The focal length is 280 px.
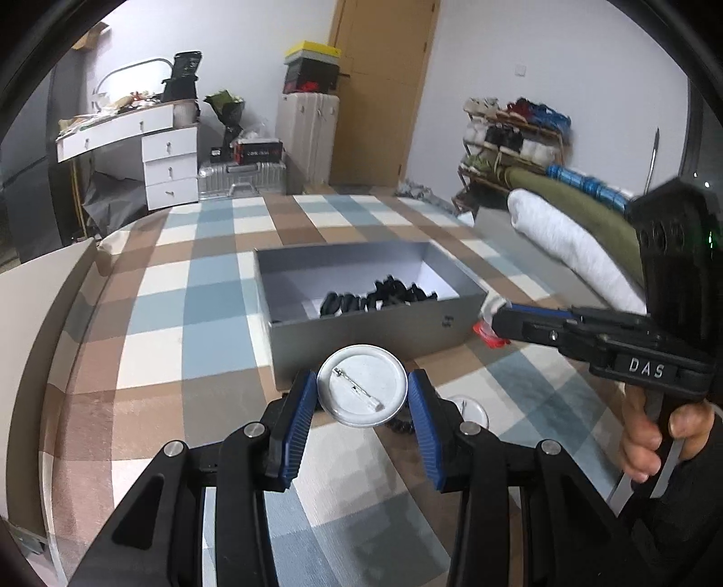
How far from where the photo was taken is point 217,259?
1.028 feet

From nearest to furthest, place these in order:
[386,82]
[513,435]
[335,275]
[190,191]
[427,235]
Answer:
[513,435] → [335,275] → [427,235] → [190,191] → [386,82]

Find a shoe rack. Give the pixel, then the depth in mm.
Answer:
(510, 139), 1118 mm

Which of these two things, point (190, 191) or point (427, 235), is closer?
point (427, 235)

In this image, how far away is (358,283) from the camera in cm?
28.4

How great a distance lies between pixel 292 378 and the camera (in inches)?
7.41

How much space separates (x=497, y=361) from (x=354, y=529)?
0.673ft

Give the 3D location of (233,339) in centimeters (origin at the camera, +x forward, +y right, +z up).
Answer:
(22.0, -11.0, -2.7)

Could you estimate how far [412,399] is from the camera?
109 millimetres

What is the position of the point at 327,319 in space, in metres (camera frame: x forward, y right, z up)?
(0.166, -0.020, -0.006)

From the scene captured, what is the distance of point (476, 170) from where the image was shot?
56.66 inches

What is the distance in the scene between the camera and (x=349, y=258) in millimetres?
261

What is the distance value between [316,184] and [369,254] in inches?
60.28

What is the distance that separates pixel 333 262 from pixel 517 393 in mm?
213

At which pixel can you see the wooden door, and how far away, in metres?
(383,90), 1.760 metres

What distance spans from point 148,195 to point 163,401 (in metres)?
1.667

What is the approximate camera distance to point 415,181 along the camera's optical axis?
226.9 centimetres

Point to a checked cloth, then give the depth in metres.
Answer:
(189, 316), 0.230 metres

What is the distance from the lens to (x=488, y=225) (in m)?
0.531

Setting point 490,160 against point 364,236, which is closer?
point 364,236
